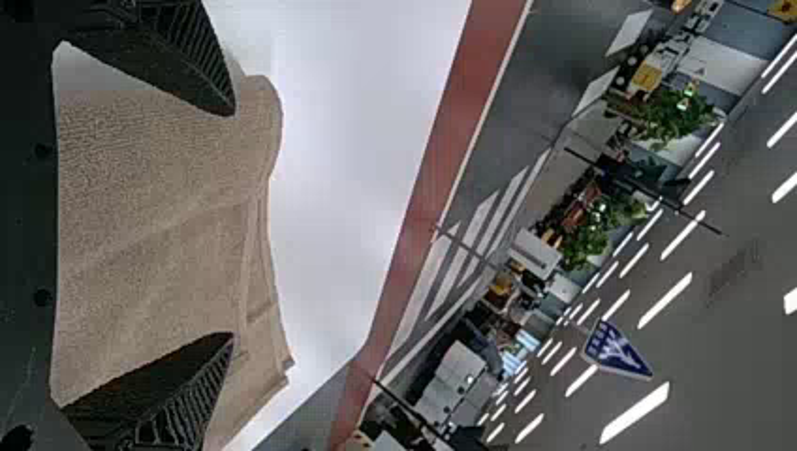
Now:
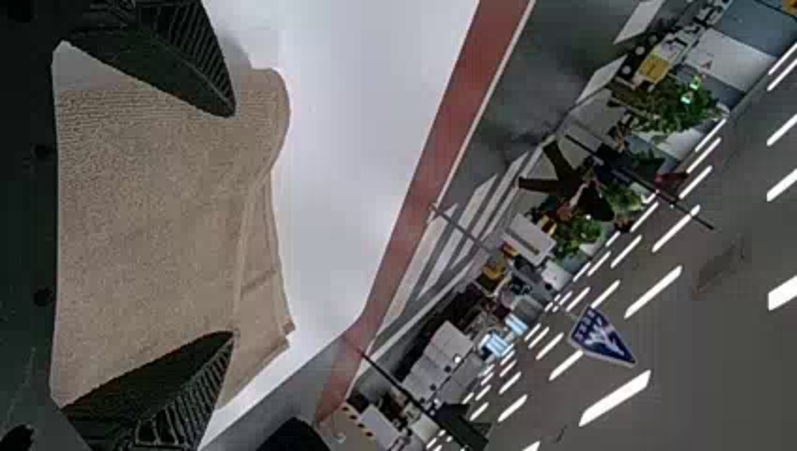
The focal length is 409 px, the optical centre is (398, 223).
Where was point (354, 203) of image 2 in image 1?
[350, 231]
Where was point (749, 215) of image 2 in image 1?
[756, 216]
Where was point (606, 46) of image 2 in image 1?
[598, 58]
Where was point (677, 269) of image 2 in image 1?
[688, 276]
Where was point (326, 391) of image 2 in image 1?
[336, 421]
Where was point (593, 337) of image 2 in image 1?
[606, 350]
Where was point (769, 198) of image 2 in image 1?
[775, 199]
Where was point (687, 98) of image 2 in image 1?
[682, 105]
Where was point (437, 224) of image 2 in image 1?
[441, 243]
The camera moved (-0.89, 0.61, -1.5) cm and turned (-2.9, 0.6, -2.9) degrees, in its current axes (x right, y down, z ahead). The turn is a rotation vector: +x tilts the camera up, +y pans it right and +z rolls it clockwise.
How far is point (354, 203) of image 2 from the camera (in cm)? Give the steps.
Same point in image 1: (350, 231)
Lens distortion: small
With the camera's turn undone = (350, 231) rotated by (2.9, -0.6, 2.9) degrees = (346, 208)
Parallax in x = 346 − 354 = -8 px, too small to triangulate
Depth by eye ≈ 55.5 cm
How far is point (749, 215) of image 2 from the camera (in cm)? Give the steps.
Same point in image 1: (756, 216)
Lens distortion: small
With the camera's turn undone = (756, 216) rotated by (2.9, -0.6, 2.9) degrees = (749, 213)
Parallax in y = 213 − 215 = -2 px, too small to triangulate
Depth by eye ≈ 533.5 cm
